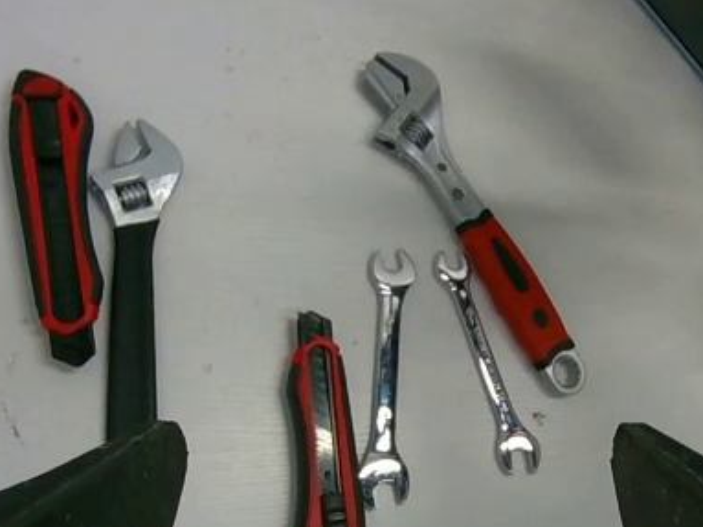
Would moving the gripper rightward in the image take it from the dark-handled adjustable wrench at pixel (129, 303) toward the red-handled adjustable wrench at pixel (467, 219)?
=> yes
Would packing the dark-handled adjustable wrench at pixel (129, 303) away shrink the tally of items right of the gripper in the camera's view?
=> no
If you swept your eyes down from the top edge of the picture, which of the dark-handled adjustable wrench at pixel (129, 303) or the red-handled adjustable wrench at pixel (467, 219) would you come to first?
=> the red-handled adjustable wrench
